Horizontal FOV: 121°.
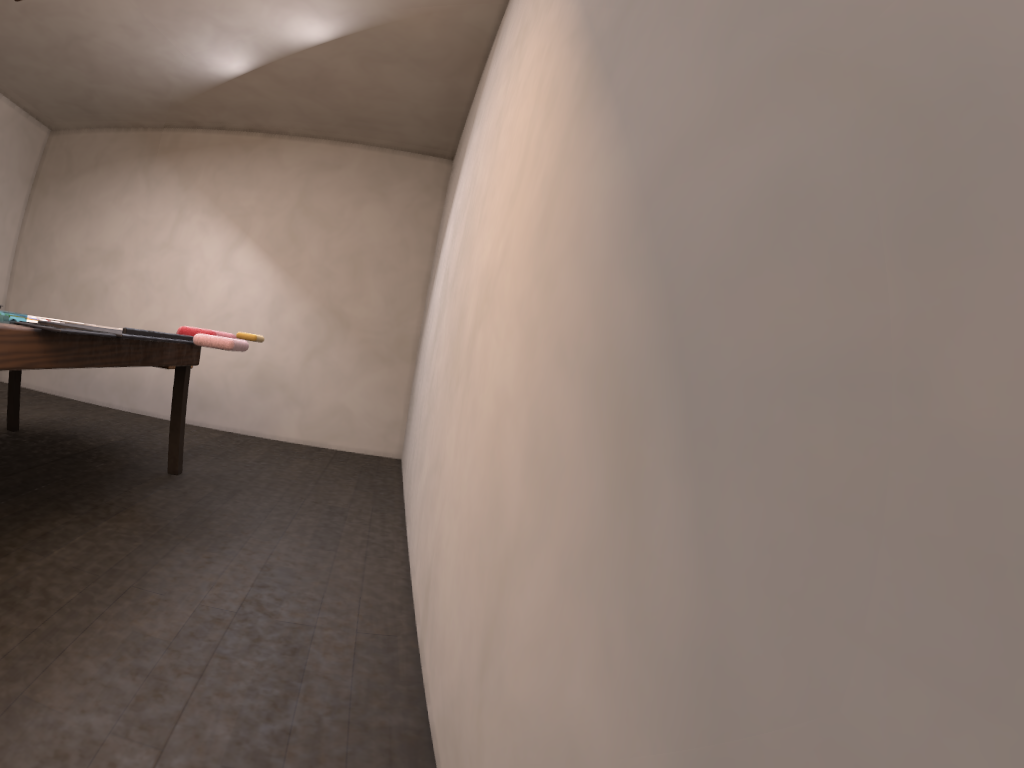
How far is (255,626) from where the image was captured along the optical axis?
1094mm

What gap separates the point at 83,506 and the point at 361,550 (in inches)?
48.86

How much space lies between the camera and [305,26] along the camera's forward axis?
206.1 cm

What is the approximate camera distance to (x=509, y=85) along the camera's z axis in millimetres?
1168

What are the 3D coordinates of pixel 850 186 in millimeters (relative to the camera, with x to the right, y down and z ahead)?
(130, -76, 144)

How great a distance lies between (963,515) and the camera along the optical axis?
0.090 meters

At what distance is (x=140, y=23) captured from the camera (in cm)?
174.5

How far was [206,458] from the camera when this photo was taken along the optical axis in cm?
261.6

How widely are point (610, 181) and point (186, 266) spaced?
4.220 m

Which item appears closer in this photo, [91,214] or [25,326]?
[25,326]

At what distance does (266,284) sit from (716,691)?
411.9cm

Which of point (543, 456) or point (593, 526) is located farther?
point (543, 456)

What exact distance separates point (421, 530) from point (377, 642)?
0.410m

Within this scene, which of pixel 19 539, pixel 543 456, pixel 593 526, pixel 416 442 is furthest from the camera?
pixel 416 442

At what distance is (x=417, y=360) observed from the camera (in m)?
3.584

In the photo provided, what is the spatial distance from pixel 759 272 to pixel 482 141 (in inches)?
64.67

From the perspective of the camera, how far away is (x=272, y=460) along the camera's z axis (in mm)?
2975

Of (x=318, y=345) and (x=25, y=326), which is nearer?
(x=25, y=326)

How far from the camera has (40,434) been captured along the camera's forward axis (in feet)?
6.521

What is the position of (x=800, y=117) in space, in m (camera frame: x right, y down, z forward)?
(0.131, -0.121, 0.169)

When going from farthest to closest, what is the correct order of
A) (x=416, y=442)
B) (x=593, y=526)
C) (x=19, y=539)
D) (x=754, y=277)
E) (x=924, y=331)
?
(x=416, y=442)
(x=19, y=539)
(x=593, y=526)
(x=754, y=277)
(x=924, y=331)

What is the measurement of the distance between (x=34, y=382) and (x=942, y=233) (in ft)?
18.039

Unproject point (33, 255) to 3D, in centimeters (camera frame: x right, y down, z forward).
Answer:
(-463.2, -124.4, 292.8)
